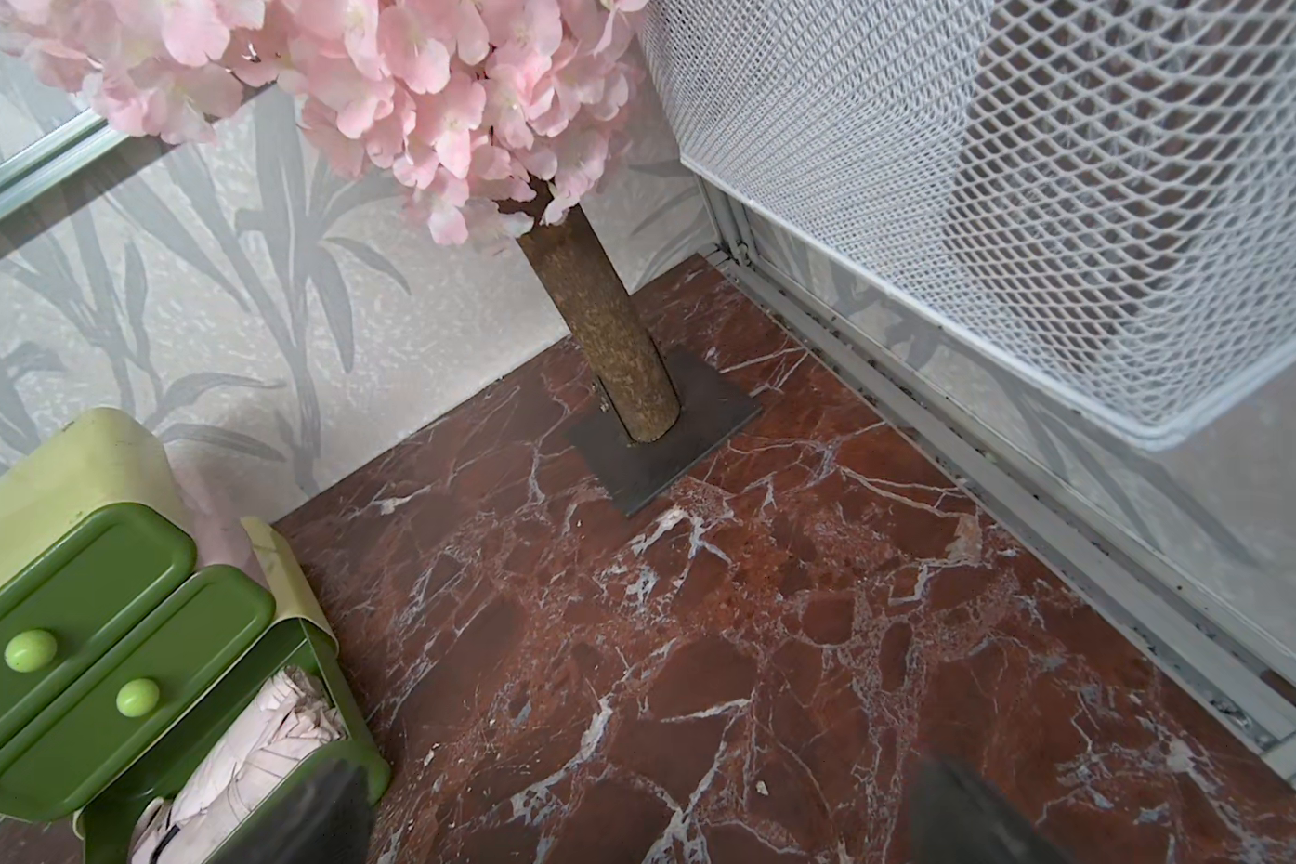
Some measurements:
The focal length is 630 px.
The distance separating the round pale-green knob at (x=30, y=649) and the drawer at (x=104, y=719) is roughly 84 mm.
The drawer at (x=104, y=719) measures 71 mm across.
